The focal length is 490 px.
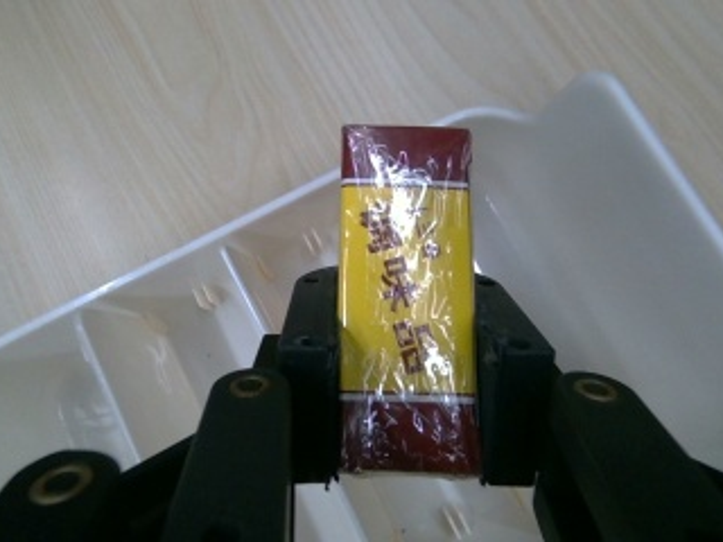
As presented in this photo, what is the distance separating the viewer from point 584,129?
0.727 feet

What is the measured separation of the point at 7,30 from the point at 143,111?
8.6cm

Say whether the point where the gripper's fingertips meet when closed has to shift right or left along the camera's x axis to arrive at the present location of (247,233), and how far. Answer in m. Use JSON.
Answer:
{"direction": "left", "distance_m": 0.052}

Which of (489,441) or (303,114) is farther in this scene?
(303,114)

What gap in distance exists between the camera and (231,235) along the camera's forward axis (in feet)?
0.64

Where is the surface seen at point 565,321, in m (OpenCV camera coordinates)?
(0.087, 0.022, 0.212)

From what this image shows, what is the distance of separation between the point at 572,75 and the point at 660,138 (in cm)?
4.9

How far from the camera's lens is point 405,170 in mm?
91

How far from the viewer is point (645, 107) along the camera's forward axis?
0.23m

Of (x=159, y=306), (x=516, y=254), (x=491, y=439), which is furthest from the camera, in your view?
(x=516, y=254)

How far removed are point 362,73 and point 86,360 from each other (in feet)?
0.58

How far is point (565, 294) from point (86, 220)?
0.712 feet

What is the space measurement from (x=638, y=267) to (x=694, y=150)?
6.9cm

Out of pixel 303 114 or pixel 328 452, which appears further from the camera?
pixel 303 114

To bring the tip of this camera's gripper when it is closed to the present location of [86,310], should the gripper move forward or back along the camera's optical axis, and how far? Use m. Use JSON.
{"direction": "forward", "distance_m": 0.058}

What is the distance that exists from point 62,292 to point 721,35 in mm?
328

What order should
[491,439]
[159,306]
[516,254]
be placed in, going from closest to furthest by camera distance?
[491,439], [159,306], [516,254]

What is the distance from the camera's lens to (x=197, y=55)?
0.773ft

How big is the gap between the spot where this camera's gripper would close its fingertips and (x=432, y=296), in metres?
0.03

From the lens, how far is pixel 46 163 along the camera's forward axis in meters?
0.23

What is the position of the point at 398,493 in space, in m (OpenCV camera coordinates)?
(0.015, 0.090, 0.198)

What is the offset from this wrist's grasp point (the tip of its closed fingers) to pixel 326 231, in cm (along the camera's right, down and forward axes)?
(-2.1, -2.4, 10.4)

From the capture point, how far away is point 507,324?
0.269 feet

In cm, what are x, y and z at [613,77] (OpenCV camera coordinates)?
(11.5, -8.9, 22.8)

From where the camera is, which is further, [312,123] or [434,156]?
[312,123]

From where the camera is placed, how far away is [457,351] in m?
0.08

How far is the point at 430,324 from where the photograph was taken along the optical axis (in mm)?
85
